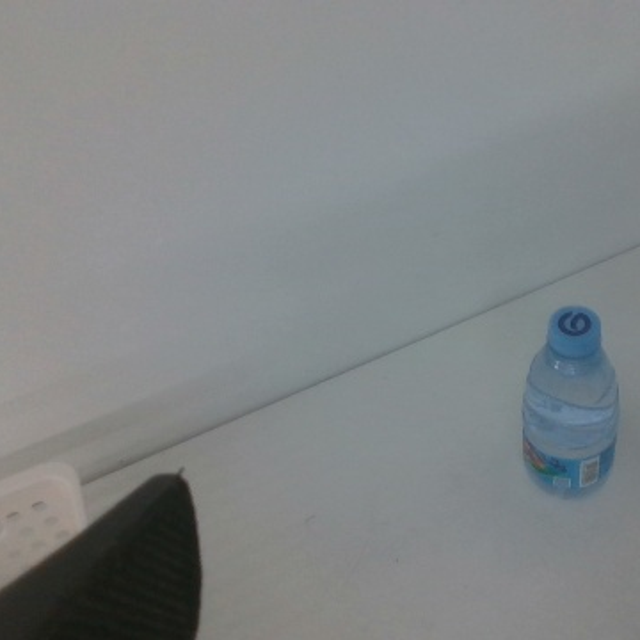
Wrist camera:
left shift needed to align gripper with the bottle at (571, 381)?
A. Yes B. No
B
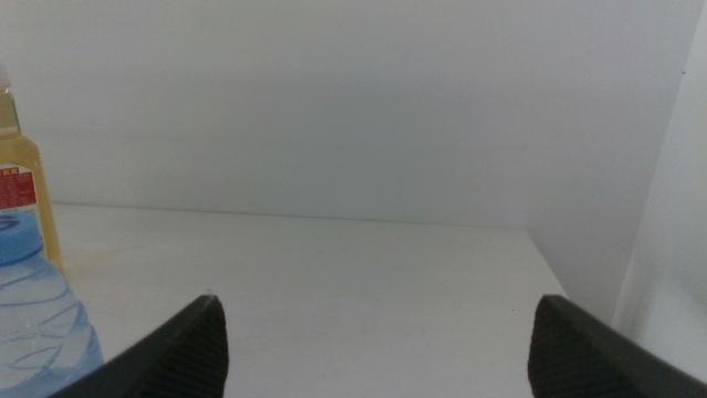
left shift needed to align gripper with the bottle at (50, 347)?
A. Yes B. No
A
